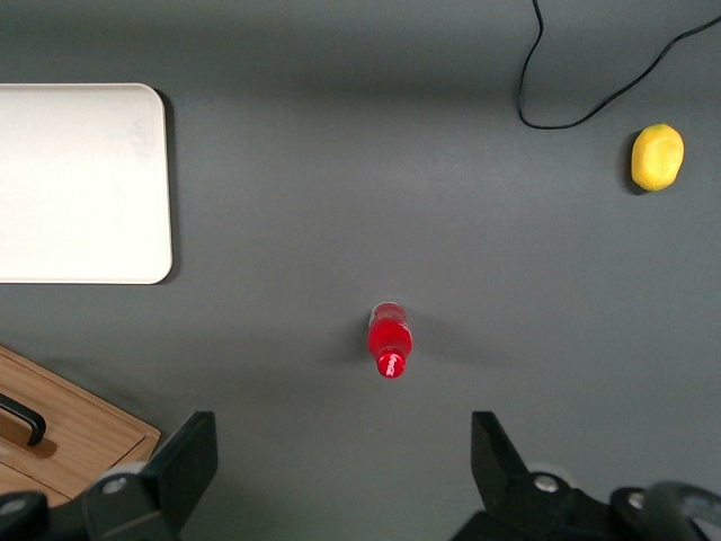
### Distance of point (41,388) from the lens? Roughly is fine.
Around 23 in.

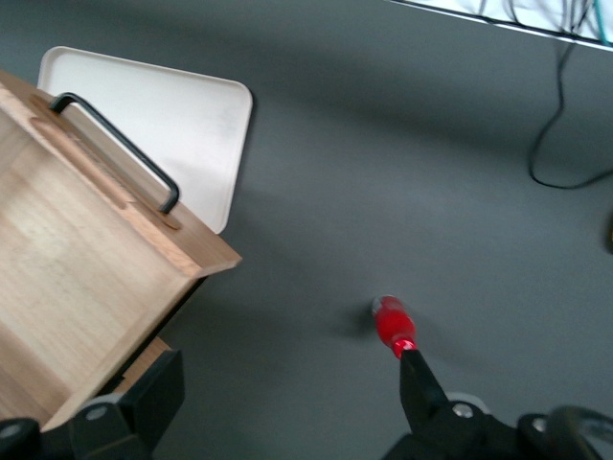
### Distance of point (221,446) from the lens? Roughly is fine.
Around 26 in.

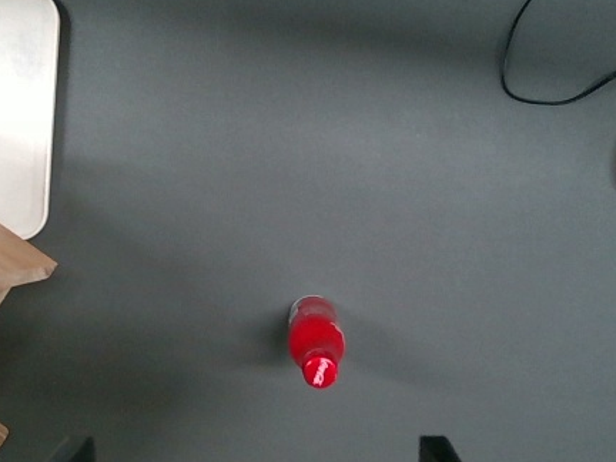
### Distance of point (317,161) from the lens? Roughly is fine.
Around 24 in.

